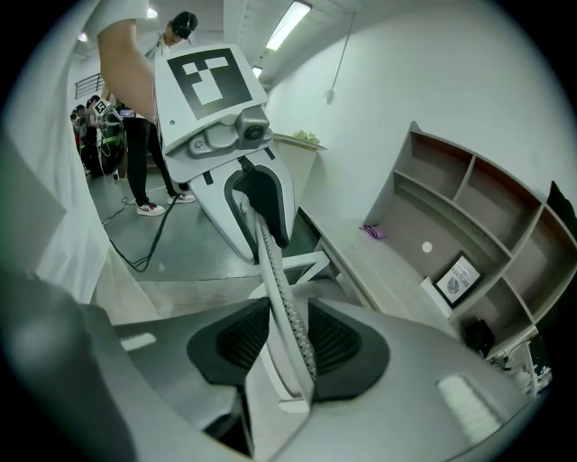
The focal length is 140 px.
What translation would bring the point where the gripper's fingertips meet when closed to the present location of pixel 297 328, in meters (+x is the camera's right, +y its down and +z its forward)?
(0.014, 0.013, -0.025)

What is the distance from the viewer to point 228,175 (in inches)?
4.19

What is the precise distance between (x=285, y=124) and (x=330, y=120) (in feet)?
4.227

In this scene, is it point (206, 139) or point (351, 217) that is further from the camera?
point (351, 217)

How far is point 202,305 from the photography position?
74.1cm

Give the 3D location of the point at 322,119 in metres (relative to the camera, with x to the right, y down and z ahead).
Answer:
(0.344, -1.125, 1.137)

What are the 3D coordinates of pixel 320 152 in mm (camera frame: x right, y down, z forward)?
(313, -764, 1202)

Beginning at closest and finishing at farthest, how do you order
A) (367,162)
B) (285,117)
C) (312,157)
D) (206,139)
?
(206,139)
(367,162)
(312,157)
(285,117)

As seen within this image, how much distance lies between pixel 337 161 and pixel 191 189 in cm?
117.3

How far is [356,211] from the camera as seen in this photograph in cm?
88.3

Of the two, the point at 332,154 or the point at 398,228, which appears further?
the point at 332,154

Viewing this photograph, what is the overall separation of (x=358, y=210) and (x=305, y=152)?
1.768ft

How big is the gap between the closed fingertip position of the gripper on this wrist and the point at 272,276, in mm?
16

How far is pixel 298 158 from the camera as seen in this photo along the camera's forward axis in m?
0.880

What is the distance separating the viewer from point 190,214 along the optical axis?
43.50 inches

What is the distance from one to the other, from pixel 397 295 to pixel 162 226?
4.976ft

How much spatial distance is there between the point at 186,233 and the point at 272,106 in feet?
11.298

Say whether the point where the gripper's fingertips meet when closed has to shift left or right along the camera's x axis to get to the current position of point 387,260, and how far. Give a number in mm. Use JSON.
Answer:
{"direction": "right", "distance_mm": 439}

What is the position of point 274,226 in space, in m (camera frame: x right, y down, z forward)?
(-0.015, -0.005, 0.149)

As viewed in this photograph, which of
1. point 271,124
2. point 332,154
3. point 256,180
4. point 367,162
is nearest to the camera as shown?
point 256,180

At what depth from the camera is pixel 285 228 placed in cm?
14.3

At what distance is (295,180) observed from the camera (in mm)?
992

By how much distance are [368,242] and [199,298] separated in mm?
1020

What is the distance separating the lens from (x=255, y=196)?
0.522 ft

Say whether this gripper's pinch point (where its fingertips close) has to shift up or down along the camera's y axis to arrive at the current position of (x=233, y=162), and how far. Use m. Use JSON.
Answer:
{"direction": "up", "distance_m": 0.113}

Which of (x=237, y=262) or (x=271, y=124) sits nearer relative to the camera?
(x=237, y=262)

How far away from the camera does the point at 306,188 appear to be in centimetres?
143.3
